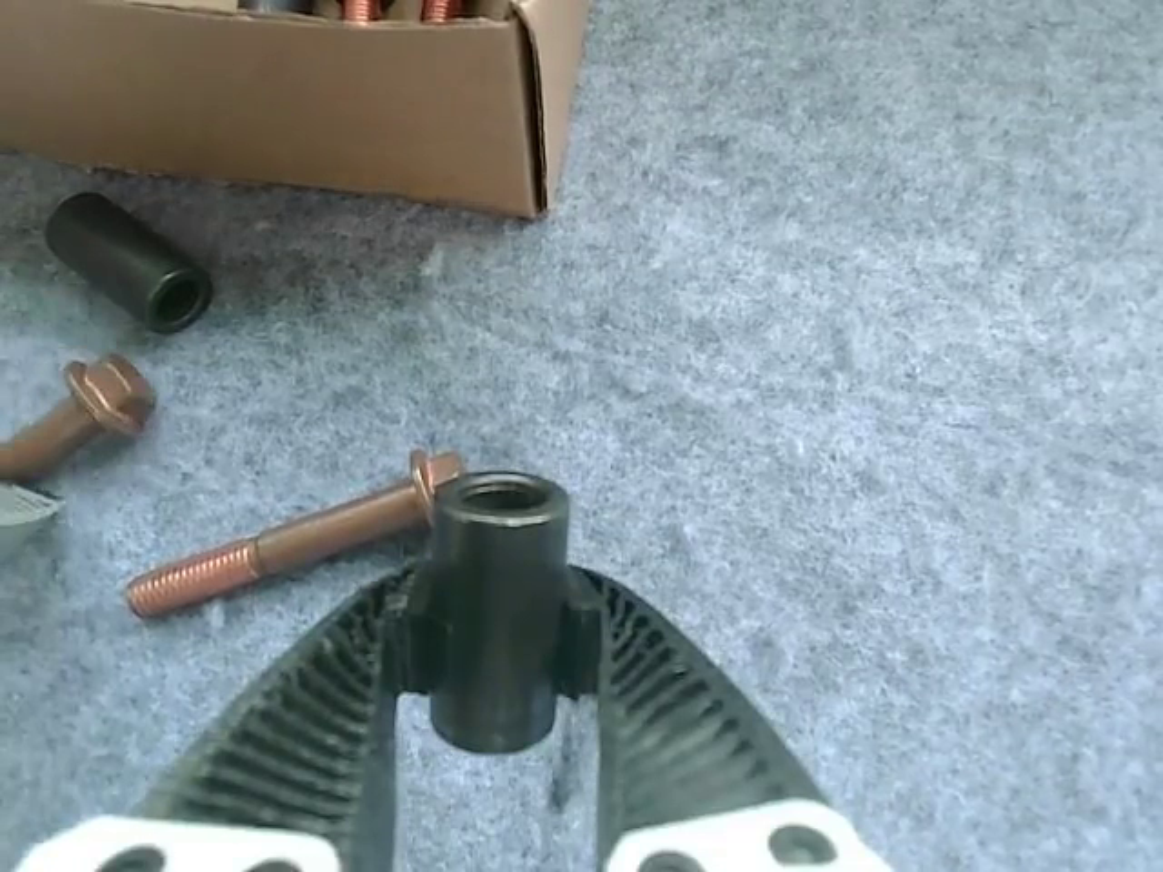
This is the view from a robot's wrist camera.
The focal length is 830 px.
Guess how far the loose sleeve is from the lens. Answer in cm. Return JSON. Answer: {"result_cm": 18.4}
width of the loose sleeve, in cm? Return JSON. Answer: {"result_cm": 1.8}
